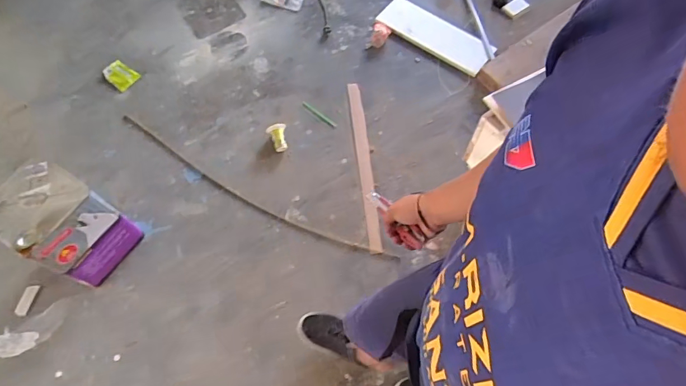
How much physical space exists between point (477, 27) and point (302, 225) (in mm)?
1044

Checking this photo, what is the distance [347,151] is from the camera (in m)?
1.58

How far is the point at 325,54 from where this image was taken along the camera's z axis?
173.7 centimetres

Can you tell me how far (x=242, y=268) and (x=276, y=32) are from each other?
983 mm

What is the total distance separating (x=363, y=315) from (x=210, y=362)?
71.6 cm

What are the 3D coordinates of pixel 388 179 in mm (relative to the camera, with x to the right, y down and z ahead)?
(158, -48, 1529)

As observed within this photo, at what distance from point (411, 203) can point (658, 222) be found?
1.686ft

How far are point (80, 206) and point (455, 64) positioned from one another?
4.405 feet

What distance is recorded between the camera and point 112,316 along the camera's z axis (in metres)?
1.34

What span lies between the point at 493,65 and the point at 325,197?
75.2 cm

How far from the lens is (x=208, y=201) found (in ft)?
4.99

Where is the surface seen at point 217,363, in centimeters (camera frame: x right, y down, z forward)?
(-37.4, 50.9, 130.1)

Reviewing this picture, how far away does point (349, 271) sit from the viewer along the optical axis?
1400mm

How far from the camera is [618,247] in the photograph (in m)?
0.20

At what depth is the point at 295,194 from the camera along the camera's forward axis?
4.952 ft

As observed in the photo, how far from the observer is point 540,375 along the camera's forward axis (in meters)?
0.24

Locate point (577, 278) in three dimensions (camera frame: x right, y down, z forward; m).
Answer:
(0.118, 0.043, 0.219)

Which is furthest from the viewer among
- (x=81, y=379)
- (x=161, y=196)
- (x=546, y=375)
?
(x=161, y=196)

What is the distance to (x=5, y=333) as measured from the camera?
4.393 feet

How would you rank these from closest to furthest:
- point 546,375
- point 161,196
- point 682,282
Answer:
point 682,282, point 546,375, point 161,196

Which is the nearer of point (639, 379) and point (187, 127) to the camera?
point (639, 379)

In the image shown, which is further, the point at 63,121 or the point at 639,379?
the point at 63,121

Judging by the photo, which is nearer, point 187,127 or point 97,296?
point 97,296
